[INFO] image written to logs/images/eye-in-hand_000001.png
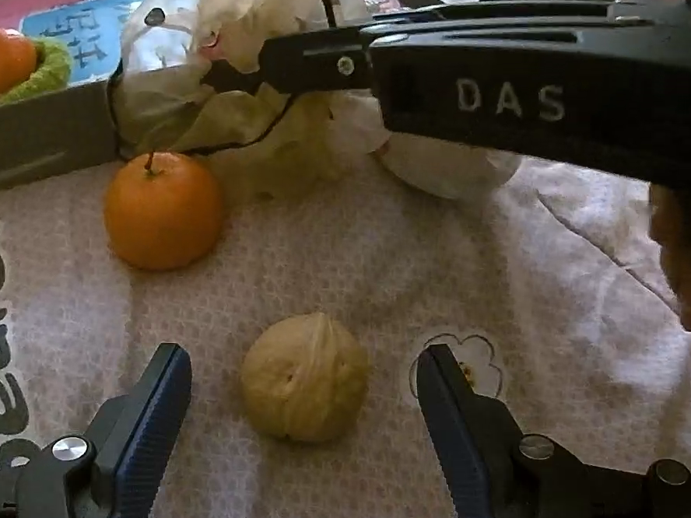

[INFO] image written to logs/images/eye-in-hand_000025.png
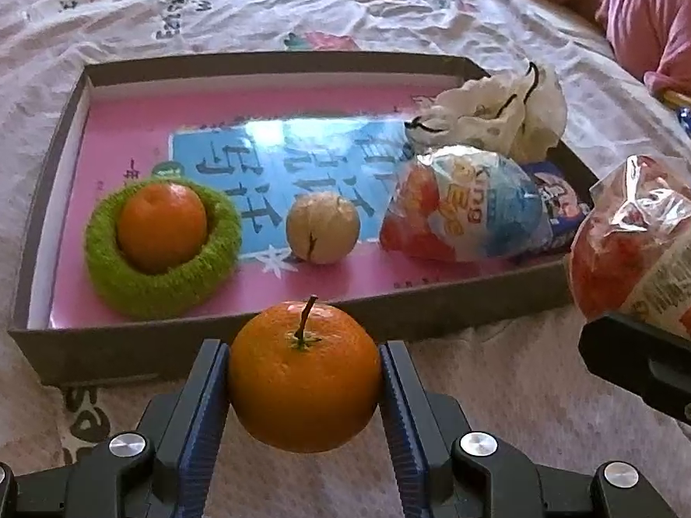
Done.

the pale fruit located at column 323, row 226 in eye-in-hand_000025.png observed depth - 8.1 inches
